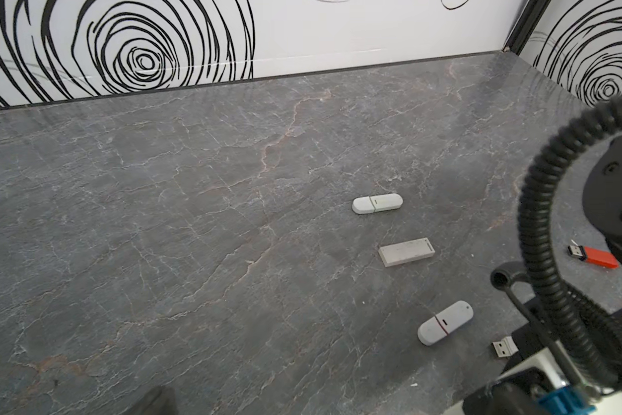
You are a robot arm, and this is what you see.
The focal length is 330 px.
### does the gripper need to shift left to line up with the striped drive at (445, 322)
No.

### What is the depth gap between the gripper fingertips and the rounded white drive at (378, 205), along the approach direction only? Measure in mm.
About 265 mm.

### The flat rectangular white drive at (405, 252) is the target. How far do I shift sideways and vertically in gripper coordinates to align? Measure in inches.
3 in to the right, then 4 in down.

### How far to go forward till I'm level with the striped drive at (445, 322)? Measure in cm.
About 16 cm.

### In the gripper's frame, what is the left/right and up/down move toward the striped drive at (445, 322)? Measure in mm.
100 mm to the right, then 125 mm down.

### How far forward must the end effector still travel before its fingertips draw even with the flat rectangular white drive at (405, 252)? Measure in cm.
About 22 cm.

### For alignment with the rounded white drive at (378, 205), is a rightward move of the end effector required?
Yes.

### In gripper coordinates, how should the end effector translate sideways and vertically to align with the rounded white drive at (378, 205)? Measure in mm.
51 mm to the right, then 71 mm down.

